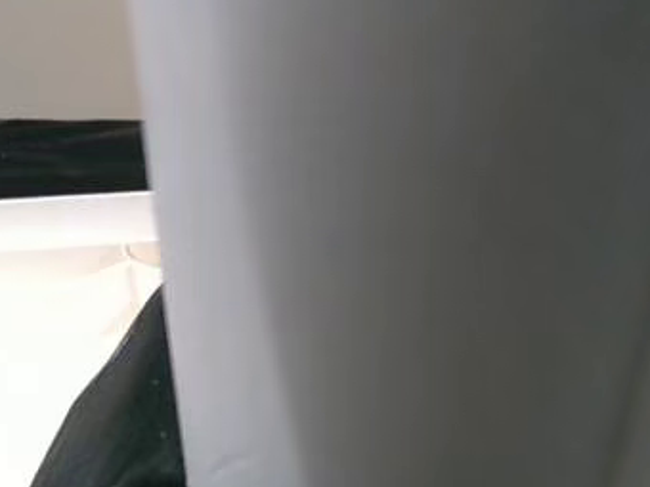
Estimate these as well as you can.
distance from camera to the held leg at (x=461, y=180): 2 in.
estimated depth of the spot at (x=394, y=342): 2 in.
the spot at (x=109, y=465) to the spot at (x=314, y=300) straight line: 1 in.
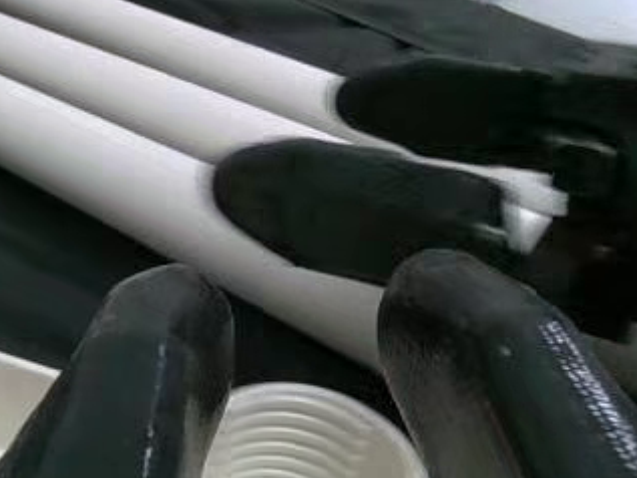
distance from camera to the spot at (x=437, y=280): 4 in.
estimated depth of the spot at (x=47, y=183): 12 in.
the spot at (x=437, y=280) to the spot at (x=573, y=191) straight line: 4 in.
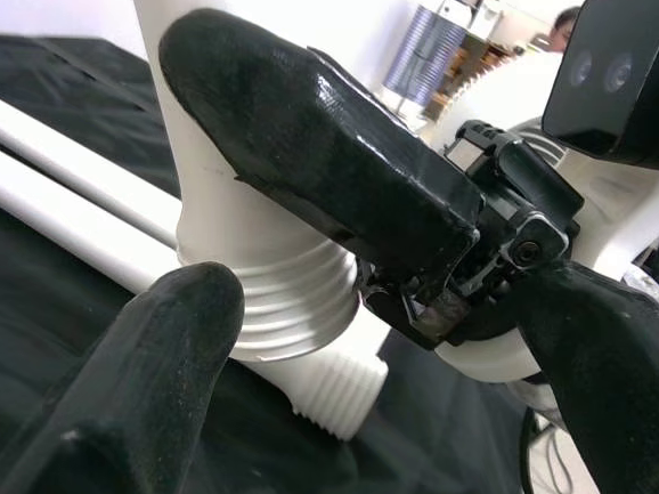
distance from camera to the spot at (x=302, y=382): 9 in.
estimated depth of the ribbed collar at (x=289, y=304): 5 in.
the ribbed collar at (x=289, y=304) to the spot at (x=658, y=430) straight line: 3 in.
